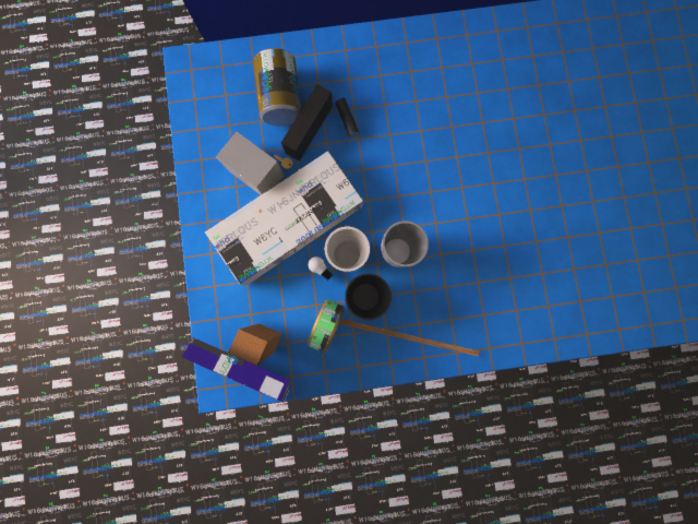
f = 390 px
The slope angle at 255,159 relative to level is 0 deg.
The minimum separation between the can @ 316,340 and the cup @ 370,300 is 10 millimetres.
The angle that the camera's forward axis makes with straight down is 5 deg.
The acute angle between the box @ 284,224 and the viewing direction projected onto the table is 51 deg.
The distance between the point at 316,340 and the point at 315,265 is 132 millimetres.
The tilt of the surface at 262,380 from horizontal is 17 deg.
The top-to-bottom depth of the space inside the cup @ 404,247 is 98 millimetres.
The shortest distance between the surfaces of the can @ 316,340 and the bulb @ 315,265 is 36 millimetres.
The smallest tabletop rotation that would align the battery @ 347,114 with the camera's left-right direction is 68 deg.
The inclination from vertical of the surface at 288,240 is 90 deg.
